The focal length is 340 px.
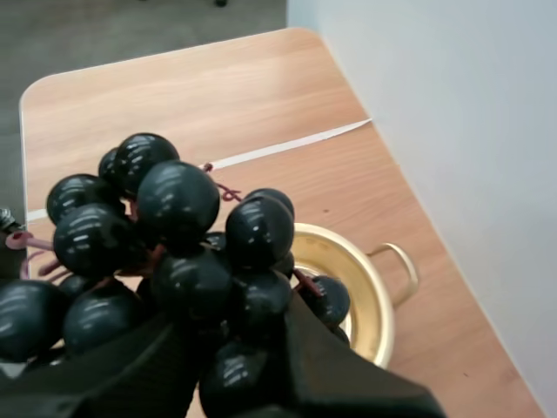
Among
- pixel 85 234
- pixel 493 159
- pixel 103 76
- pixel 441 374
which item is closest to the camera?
pixel 85 234

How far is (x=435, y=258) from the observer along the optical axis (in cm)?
39.4

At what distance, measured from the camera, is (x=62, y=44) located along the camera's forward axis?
58.06 inches

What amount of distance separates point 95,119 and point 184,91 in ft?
0.42

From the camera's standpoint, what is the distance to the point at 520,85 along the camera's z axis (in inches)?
10.11

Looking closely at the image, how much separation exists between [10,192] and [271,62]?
1.10 meters

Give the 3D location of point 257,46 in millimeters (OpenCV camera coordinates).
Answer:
(-38, -270, 545)

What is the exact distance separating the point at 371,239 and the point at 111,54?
1.54 meters

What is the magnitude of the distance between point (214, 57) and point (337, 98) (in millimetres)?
204

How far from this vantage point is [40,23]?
60.17 inches

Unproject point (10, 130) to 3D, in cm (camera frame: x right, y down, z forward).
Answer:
(-101.6, -30.9, 125.3)

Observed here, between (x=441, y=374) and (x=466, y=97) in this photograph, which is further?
(x=441, y=374)

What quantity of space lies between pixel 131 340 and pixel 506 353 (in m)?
0.40

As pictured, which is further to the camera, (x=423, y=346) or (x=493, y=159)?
(x=423, y=346)

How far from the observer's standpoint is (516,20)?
0.806 ft

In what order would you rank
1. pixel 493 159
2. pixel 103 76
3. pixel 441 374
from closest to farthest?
pixel 493 159
pixel 441 374
pixel 103 76

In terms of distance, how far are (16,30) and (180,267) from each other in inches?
78.75

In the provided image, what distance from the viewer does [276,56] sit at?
537 mm

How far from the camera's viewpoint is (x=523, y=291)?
12.18 inches

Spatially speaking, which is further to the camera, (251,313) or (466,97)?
(466,97)

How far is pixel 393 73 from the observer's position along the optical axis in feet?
1.33

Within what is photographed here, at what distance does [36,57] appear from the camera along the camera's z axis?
56.50 inches

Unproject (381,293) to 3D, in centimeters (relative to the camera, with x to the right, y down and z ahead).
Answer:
(8.9, 7.1, 29.5)
